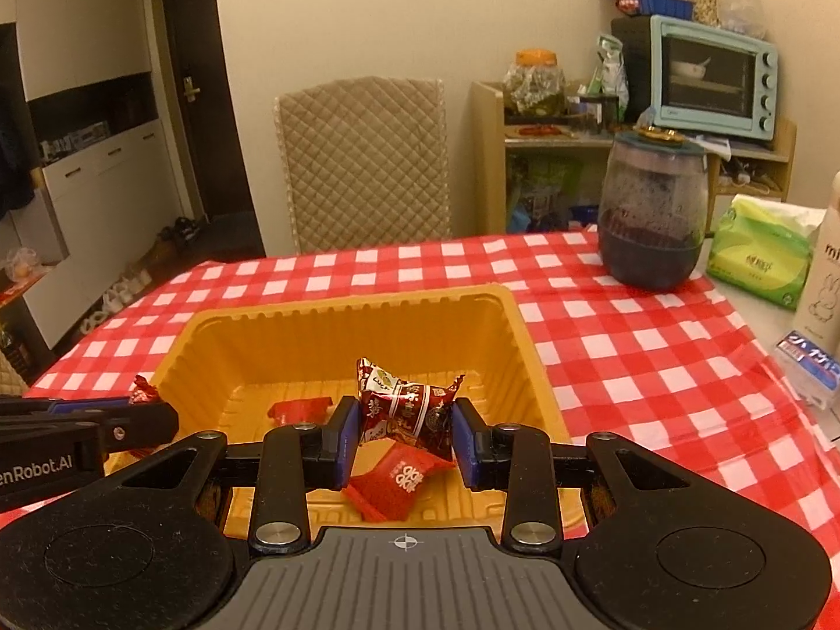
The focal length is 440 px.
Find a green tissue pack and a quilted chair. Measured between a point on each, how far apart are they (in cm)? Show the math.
Green tissue pack: pixel (761, 256), depth: about 38.7 cm
Quilted chair: pixel (366, 163), depth: about 107.9 cm
Difference in the image plane: about 60.7 cm
Depth difference = 107.9 - 38.7 = 69.2 cm
Straight-line distance = sqrt(difference in the image plane^2 + depth difference^2) = sqrt(60.7^2 + 69.2^2) = 92.0 cm
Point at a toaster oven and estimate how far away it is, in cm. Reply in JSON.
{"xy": [715, 76], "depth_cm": 84.1}
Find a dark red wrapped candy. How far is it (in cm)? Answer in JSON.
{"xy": [406, 410], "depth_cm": 13.9}
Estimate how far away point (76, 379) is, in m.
0.39
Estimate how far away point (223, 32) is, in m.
1.08
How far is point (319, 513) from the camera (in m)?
0.26
